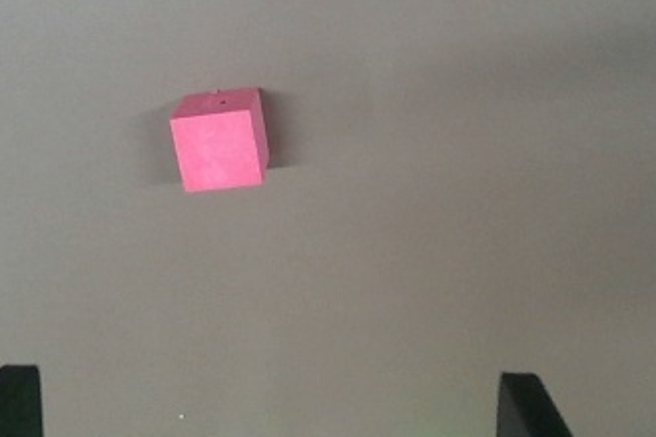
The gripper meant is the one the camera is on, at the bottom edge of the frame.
[request] For alignment with the pinkish-red block, how much vertical motion in the tool frame does the gripper need? (Unit: cm)
[reply] About 2.5 centimetres up.
[request] need to line the fingers up with the pinkish-red block, which way, left or right?
[reply] Left, as far as I can tell.
[request] Quick check: fingertips to the pinkish-red block, along the approach axis, how far? (Unit: cm)
[reply] 40.4 centimetres more.
